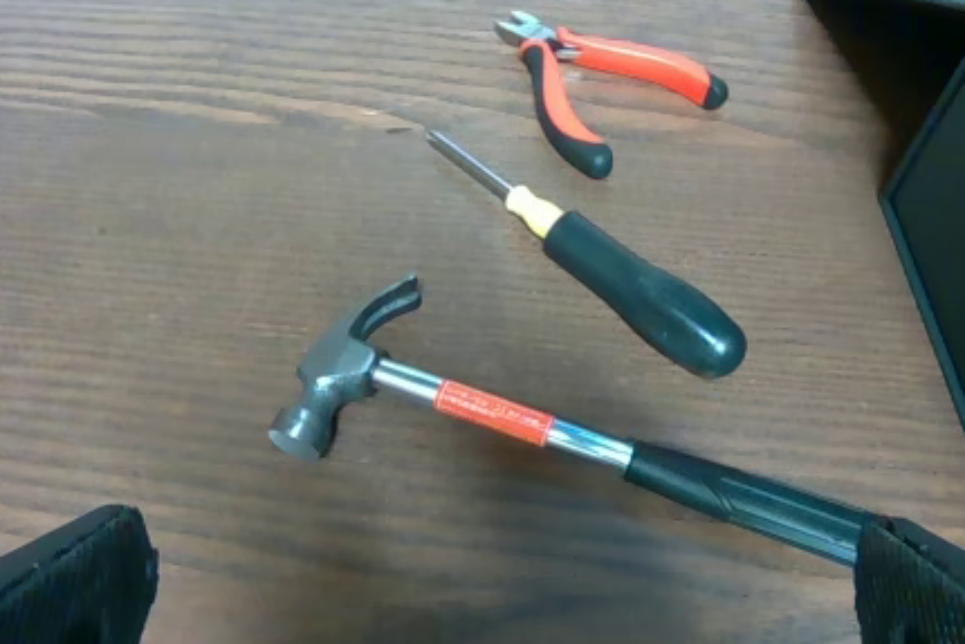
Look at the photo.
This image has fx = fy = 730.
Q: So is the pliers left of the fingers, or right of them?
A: right
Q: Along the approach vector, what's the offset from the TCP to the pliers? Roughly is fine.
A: 11 in
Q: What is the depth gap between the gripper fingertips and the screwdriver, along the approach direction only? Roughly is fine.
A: 5 in
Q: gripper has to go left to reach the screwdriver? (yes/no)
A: no
